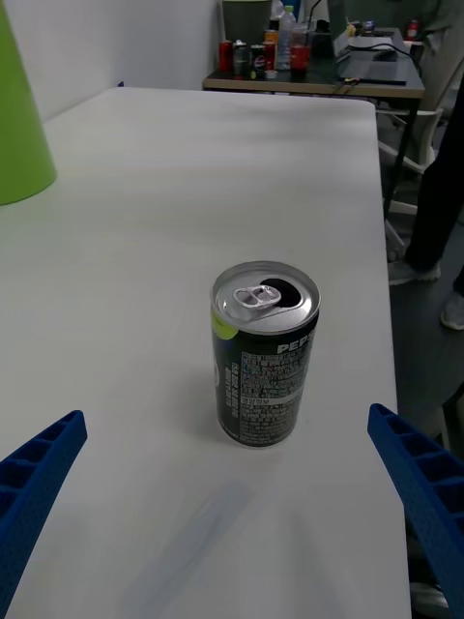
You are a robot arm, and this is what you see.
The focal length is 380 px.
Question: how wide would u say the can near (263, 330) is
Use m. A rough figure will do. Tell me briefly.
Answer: That'd be about 0.05m.

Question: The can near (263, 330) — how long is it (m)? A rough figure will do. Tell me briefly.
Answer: Somewhere around 0.11m.

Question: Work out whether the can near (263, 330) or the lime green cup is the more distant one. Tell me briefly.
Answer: It's the lime green cup.

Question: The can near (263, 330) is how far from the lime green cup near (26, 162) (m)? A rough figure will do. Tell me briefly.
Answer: I get 0.44m.

